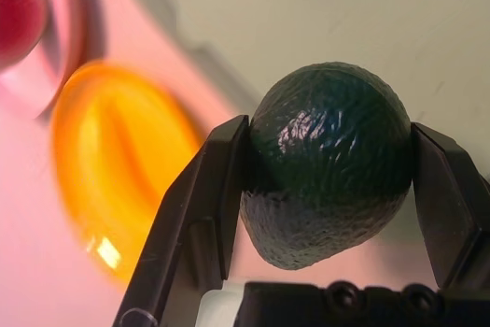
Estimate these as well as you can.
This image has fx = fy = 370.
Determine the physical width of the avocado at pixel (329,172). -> 2.0 inches
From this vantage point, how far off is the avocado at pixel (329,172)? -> 4.0 inches
